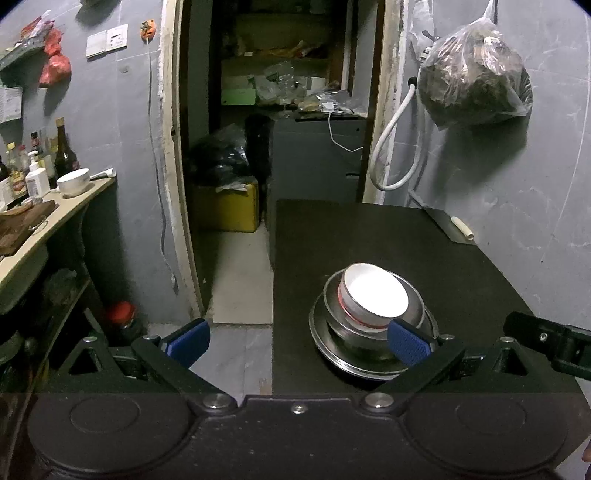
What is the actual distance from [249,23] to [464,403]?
90.63 inches

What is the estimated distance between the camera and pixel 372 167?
2.606ft

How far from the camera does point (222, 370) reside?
1092 millimetres

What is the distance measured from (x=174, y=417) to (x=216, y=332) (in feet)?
4.331

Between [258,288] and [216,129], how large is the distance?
1288 mm

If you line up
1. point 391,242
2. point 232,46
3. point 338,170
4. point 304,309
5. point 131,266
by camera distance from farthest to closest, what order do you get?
1. point 232,46
2. point 338,170
3. point 131,266
4. point 391,242
5. point 304,309

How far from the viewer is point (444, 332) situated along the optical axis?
361 mm

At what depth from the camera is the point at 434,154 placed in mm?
768

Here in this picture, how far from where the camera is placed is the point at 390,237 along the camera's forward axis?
584 mm

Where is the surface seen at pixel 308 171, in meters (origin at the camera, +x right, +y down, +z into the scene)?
(0.039, -0.400, 1.303)

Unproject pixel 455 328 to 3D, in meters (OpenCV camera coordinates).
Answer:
(0.239, 0.114, 0.368)

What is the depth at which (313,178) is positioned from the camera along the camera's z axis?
4.357 ft

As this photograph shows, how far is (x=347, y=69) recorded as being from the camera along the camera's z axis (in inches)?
66.46

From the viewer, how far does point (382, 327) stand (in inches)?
11.70

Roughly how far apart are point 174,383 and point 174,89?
0.976 meters

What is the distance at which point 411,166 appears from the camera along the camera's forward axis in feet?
2.745

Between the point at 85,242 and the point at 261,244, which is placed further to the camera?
the point at 261,244

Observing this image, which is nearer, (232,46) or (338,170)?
(338,170)

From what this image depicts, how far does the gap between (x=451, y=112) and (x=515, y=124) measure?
0.513 ft

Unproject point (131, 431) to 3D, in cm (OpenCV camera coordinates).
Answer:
(-3.6, 3.8, 4.2)

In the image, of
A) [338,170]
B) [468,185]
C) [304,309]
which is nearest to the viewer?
[304,309]

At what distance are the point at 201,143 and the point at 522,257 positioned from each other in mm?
1901

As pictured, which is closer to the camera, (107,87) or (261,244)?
(107,87)
